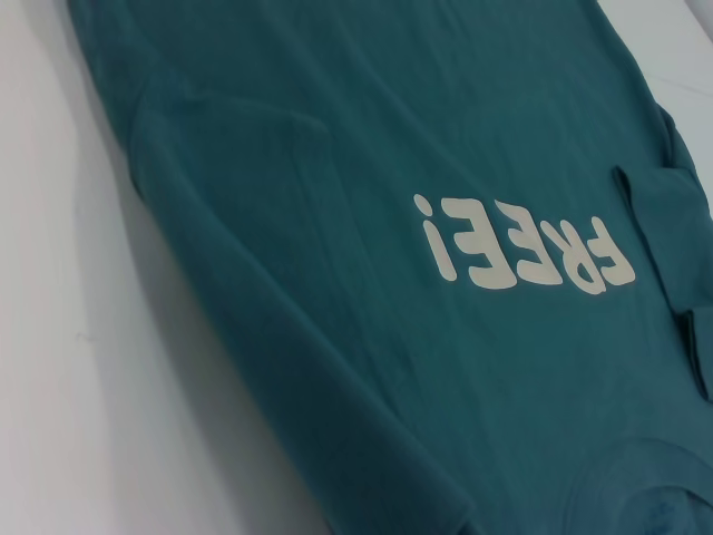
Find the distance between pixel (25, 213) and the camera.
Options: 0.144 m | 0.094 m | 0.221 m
0.221 m
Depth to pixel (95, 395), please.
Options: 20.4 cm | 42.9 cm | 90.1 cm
20.4 cm
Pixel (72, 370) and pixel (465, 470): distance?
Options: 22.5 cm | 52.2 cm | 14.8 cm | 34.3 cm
14.8 cm
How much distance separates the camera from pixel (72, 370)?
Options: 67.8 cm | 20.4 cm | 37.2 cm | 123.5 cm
20.4 cm
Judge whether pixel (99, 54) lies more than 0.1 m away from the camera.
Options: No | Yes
Yes
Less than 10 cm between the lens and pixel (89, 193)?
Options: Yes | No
No
